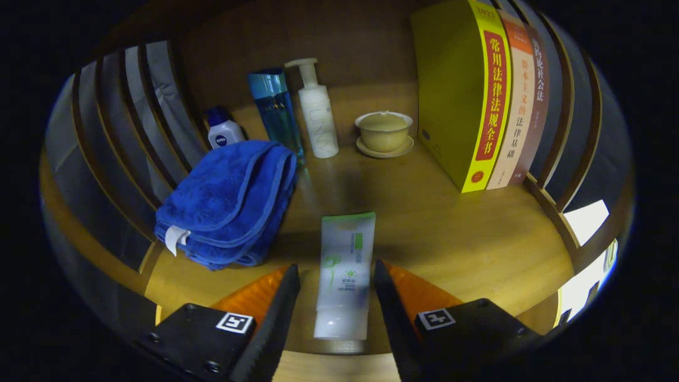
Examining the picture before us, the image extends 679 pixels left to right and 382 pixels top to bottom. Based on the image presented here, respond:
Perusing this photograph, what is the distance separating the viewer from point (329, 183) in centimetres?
29.9

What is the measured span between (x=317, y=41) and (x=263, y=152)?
0.237 meters

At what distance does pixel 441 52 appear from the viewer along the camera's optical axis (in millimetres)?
176

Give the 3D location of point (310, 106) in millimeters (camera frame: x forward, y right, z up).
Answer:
(291, -44, 150)

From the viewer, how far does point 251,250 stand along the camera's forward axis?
0.182 m

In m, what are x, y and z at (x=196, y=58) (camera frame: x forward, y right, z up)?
(0.238, -0.279, 0.297)

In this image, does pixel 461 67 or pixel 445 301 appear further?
pixel 461 67

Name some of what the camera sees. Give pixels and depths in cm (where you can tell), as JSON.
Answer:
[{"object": "white tube", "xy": [344, 277]}, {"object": "countertop", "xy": [462, 236], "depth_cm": 18.9}]

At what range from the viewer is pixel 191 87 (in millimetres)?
282

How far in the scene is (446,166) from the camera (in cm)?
27.1

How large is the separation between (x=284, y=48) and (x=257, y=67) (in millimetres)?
62

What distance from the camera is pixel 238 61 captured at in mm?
261

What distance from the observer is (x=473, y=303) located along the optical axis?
66 mm

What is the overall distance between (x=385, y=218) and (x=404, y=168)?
0.114m

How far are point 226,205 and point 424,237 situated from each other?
212mm

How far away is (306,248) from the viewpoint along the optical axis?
213 millimetres

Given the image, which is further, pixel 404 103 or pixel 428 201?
pixel 404 103
